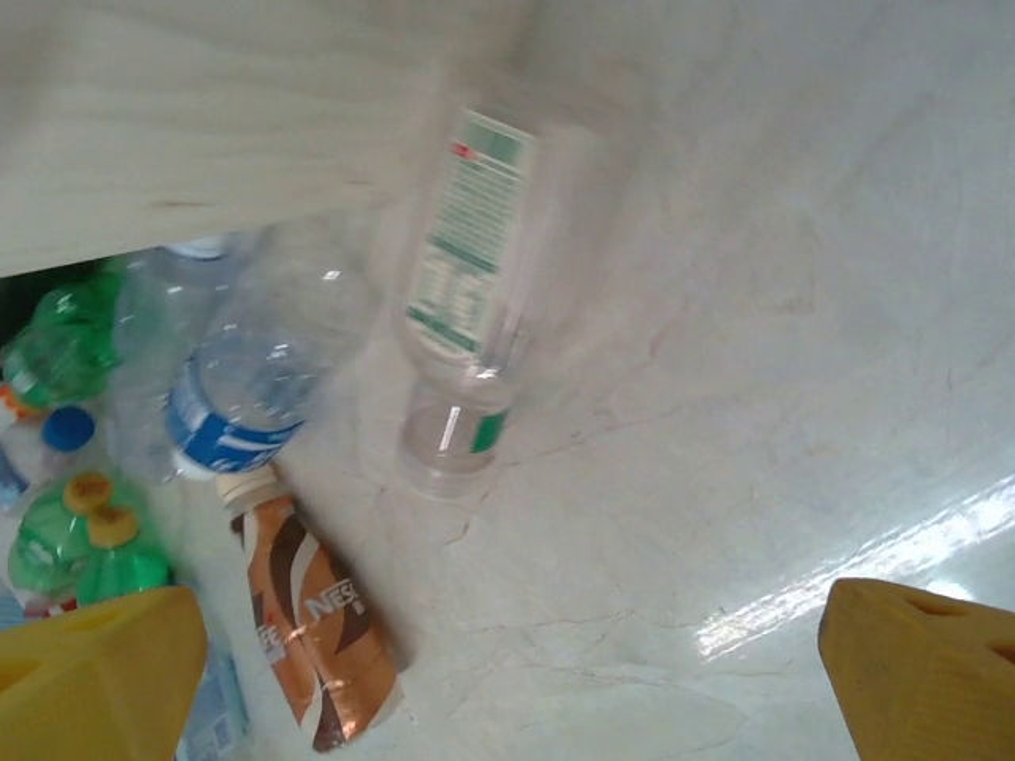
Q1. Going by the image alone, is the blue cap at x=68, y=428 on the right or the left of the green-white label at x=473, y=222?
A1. Left.

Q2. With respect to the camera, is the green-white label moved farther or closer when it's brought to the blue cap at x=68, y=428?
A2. Farther.

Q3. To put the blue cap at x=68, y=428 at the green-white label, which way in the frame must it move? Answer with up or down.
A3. Up.

